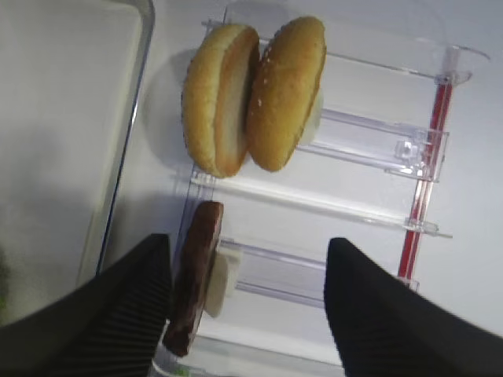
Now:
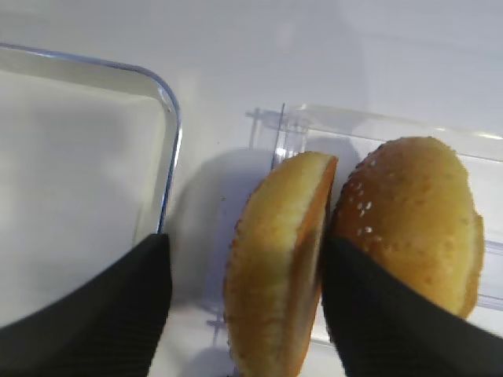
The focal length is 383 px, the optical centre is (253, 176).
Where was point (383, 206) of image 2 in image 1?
[279, 45]
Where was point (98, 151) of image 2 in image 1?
[89, 45]
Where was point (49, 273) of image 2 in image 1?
[48, 135]
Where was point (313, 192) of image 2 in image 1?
[238, 35]
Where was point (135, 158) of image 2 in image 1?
[118, 51]
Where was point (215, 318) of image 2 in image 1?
[175, 173]
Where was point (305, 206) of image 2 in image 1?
[232, 40]
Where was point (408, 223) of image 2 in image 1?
[289, 48]
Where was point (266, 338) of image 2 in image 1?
[206, 113]
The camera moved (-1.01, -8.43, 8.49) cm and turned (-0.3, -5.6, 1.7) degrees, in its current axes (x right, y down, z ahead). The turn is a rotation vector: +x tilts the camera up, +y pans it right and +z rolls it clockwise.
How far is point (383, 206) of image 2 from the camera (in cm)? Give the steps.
Match in image 1: (279, 45)
Lens distortion: small
Corrected for the turn = (279, 45) rotated by (0.3, 5.6, -1.7) degrees = (313, 40)
Shift in y = 40 − 206 = -166 px
Pixels from centre = 40 − 176 = -136 px
Depth = (focal length × move down − pixels from centre × move ahead) ÷ shift = (383 × (-8.43) − (-136) × 8.49) ÷ (-166) = (-3228.69 − (-1154.64)) ÷ (-166) = -2074.05 ÷ (-166) = 12.5 cm
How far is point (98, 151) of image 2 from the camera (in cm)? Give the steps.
Match in image 1: (89, 45)
Lens distortion: small
Corrected for the turn = (89, 45) rotated by (0.3, 5.6, -1.7) degrees = (128, 52)
Shift in y = 52 − 151 = -99 px
Pixels from centre = 52 − 176 = -124 px
Depth = (focal length × move down − pixels from centre × move ahead) ÷ shift = (383 × (-8.43) − (-124) × 8.49) ÷ (-99) = (-3228.69 − (-1052.76)) ÷ (-99) = -2175.93 ÷ (-99) = 22.0 cm
